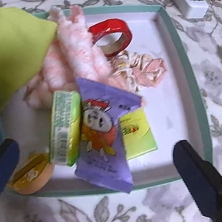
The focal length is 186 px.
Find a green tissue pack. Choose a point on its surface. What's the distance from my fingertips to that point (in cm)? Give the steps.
Where the fingertips would meet: at (95, 137), depth ≈ 12.9 cm
Green tissue pack: at (64, 127), depth ≈ 14.9 cm
Forward = object depth − fingertip depth = 14.9 − 12.9 = 2.0 cm
Right of the fingertips ≈ -2.5 cm
Down from the fingertips ≈ -0.2 cm
Total distance = √(forward² + right² + down²) = √(2.0² + (-2.5)² + (-0.2)²) = 3.2 cm
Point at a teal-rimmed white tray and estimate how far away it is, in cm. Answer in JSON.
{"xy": [196, 91], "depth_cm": 19.3}
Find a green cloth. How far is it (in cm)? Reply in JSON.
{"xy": [6, 54], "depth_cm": 17.1}
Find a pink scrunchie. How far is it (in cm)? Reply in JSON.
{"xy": [139, 69], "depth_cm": 20.3}
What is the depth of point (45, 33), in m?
0.19
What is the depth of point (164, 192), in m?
0.17
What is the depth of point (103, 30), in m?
0.20
